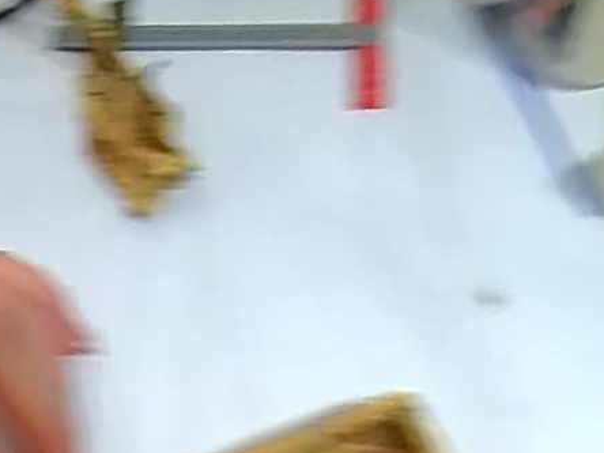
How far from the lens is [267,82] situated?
15.28 inches

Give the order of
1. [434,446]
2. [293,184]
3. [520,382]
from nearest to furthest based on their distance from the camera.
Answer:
1. [434,446]
2. [520,382]
3. [293,184]

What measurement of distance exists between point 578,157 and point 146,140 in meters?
0.195

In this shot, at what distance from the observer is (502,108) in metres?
0.372

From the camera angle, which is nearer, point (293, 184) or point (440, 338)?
point (440, 338)

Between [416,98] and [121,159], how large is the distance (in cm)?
14.1

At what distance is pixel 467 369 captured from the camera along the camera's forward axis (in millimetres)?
314

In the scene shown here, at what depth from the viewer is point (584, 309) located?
1.023 ft

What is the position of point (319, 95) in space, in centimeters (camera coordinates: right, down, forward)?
(0.8, -6.3, 37.9)

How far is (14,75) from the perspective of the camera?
402 mm

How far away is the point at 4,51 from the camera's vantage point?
0.410 meters

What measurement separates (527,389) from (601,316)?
0.041m

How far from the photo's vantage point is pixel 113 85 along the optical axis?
369mm

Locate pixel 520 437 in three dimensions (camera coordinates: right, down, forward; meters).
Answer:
(0.082, 0.078, 0.304)

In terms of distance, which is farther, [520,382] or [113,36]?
[113,36]

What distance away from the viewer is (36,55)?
15.87 inches

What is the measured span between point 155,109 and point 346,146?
8.9 cm

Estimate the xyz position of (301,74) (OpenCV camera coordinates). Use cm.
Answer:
(0.0, -7.5, 38.7)

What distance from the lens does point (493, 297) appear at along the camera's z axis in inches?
12.50

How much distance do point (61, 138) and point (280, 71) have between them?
0.112m

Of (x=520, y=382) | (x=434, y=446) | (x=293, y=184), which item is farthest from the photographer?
(x=293, y=184)

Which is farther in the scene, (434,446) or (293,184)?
(293,184)

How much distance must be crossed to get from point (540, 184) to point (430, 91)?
0.069 m
